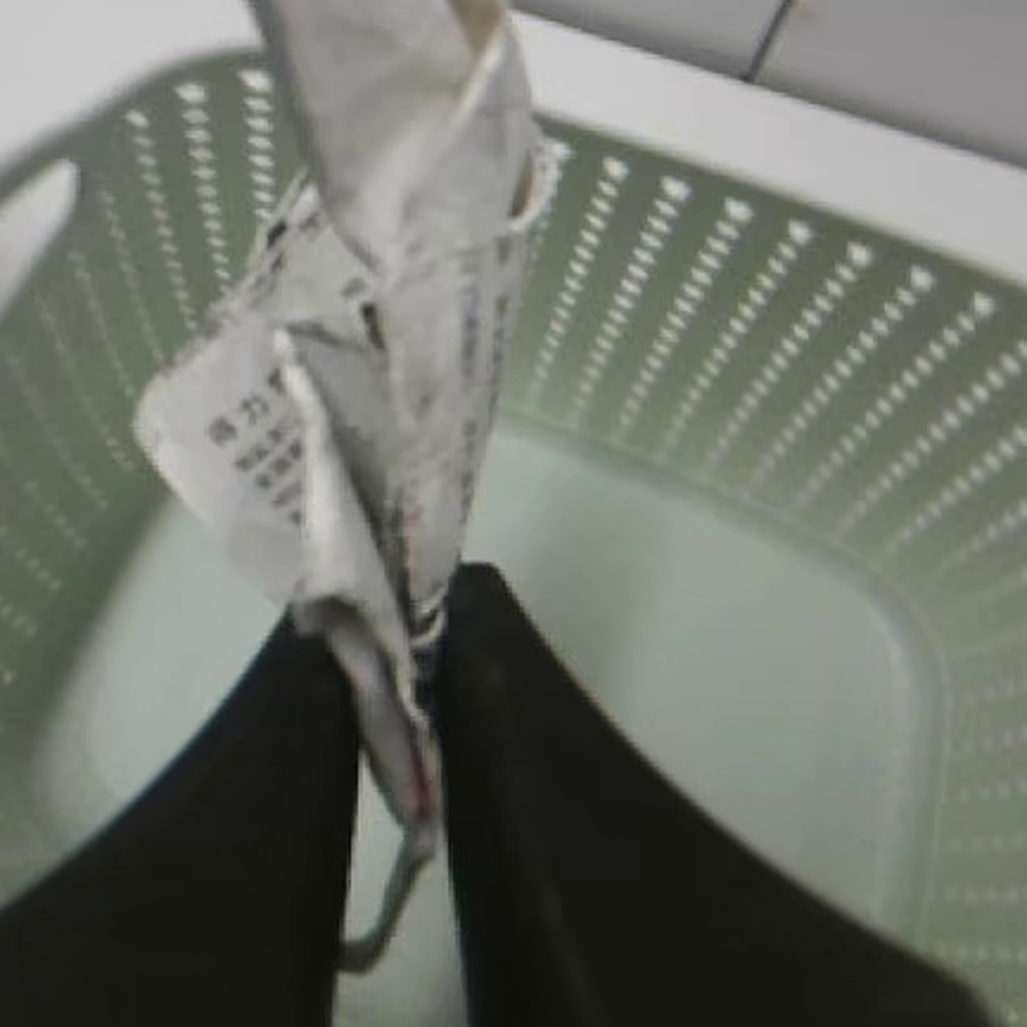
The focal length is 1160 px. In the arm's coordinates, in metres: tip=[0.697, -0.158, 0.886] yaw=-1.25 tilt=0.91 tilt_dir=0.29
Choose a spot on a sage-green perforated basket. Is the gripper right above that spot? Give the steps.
Sage-green perforated basket: at (824, 499)
Going straight down, the gripper lands at: (371, 829)
Error right in the picture ~ 0.097 m
Error up in the picture ~ 0.065 m
Picture right, in the arm's axes = (cos(yaw), sin(yaw)) = (cos(-1.25), sin(-1.25)) = (0.315, -0.949)
Picture up, in the arm's axes = (-sin(yaw), cos(yaw)) = (0.949, 0.315)
Move = error right * picture right + error up * picture up = 0.097 * (0.315, -0.949) + 0.065 * (0.949, 0.315) = (0.092, -0.072) m
Goal = tip + move = (0.697, -0.158) + (0.092, -0.072) = (0.789, -0.230) m
Length of the move = sqrt(0.092**2 + (-0.072)**2) = 0.117 m
Lined up (within 0.02 m)? 0.117 >= 0.02, so no
